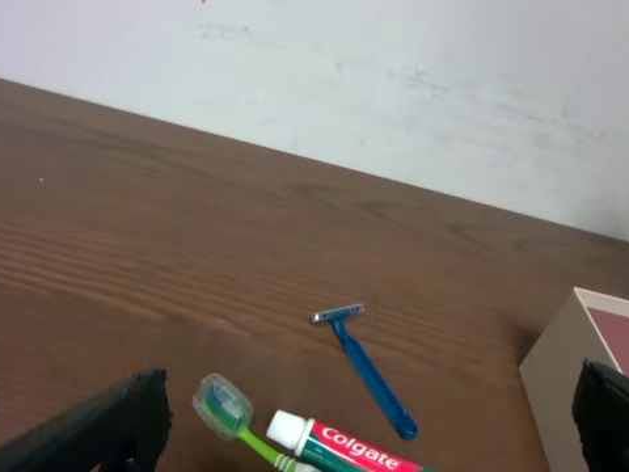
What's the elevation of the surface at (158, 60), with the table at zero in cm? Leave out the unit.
7.9
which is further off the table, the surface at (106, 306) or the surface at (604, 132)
surface at (604, 132)
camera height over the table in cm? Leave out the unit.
24.7
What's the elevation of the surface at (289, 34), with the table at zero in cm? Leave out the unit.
15.3
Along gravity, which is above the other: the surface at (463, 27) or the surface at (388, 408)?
surface at (463, 27)
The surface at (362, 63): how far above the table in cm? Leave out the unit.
14.3
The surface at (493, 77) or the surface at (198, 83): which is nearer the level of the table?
surface at (198, 83)
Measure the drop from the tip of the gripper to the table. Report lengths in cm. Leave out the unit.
17.0
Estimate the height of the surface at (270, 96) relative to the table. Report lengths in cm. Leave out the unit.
7.2
